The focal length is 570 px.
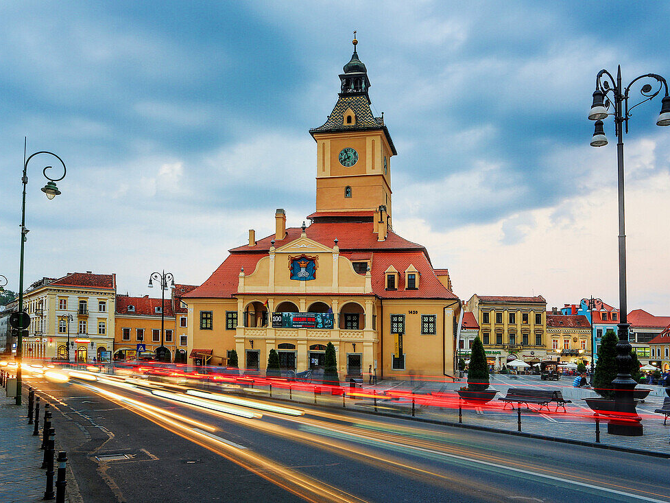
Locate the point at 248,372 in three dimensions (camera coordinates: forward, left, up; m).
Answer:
(44.23, 6.63, -9.28)

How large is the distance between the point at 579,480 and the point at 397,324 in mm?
37134

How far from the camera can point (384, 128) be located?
58724 mm

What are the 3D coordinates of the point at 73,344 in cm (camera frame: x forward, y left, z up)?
(7683, 3473, -1238)

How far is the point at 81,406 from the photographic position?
971 inches

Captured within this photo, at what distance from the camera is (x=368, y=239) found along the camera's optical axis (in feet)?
173

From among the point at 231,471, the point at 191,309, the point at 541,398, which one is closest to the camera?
the point at 231,471

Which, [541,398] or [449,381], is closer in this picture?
[541,398]

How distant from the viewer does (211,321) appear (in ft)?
170

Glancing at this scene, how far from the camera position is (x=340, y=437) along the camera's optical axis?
16078 mm

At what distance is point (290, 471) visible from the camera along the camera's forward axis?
11.6 m

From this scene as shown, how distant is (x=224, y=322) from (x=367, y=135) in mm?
23859

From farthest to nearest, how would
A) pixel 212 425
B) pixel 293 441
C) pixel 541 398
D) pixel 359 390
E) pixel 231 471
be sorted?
pixel 359 390, pixel 541 398, pixel 212 425, pixel 293 441, pixel 231 471

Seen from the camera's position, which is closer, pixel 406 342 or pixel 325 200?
pixel 406 342

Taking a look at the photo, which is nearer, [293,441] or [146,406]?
[293,441]

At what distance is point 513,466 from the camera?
12.1 meters

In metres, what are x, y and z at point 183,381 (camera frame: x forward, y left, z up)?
(41.73, 10.95, -9.43)

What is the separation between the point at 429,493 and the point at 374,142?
51.6 meters

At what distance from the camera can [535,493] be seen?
9.86 metres

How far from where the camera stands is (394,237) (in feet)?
173

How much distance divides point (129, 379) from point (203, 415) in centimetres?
2409

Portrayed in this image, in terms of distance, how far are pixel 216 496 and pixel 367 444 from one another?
5.86m

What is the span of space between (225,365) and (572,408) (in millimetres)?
32031
